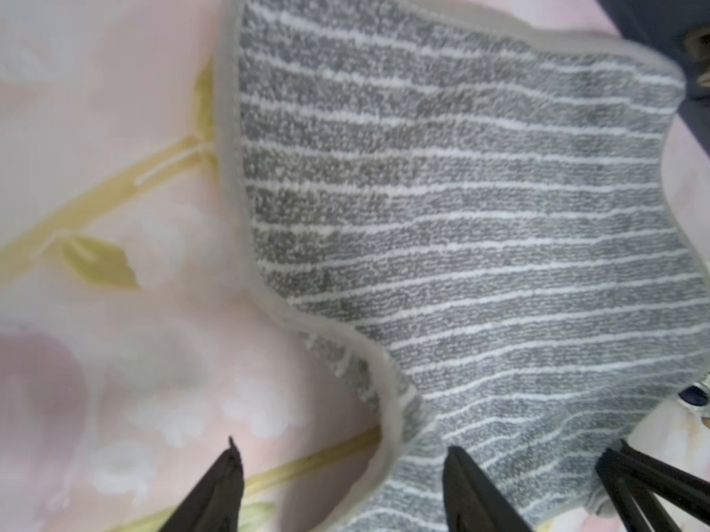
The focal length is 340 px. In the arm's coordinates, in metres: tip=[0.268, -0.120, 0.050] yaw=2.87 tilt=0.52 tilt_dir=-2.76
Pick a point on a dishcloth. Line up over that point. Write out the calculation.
Dishcloth: pixel (470, 255)
Where the gripper would land: (300, 397)
Gap right in the picture ≈ 0.069 m
Gap up in the picture ≈ 0.049 m
Picture right, in the arm's axes = (cos(yaw), sin(yaw)) = (cos(2.87), sin(2.87)) = (-0.963, 0.268)
Picture up, in the arm's axes = (-sin(yaw), cos(yaw)) = (-0.268, -0.963)
Move = gap right · picture right + gap up · picture up = 0.069 · (-0.963, 0.268) + 0.049 · (-0.268, -0.963) = (-0.080, -0.029) m
Target = tip + move = (0.268, -0.120) + (-0.080, -0.029) = (0.188, -0.149) m
Distance to move = √((-0.080)² + (-0.029)²) = 0.085 m
Lined up before the move (within 0.02 m)? 0.085 ≥ 0.02, so no
